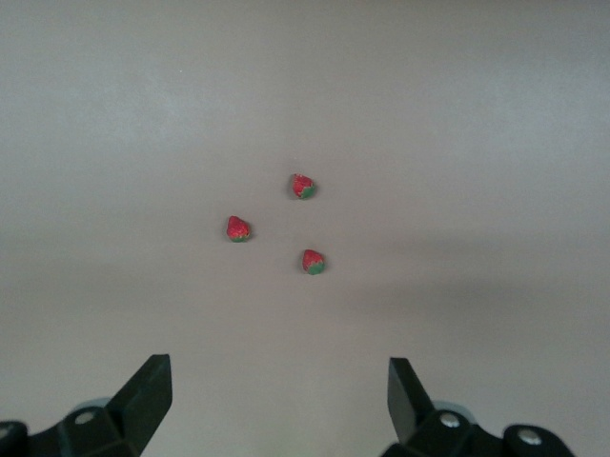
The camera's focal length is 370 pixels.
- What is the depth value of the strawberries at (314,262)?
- 54.3cm
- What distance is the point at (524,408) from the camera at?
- 61.7cm
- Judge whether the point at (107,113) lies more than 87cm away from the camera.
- No
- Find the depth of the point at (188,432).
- 62.0cm
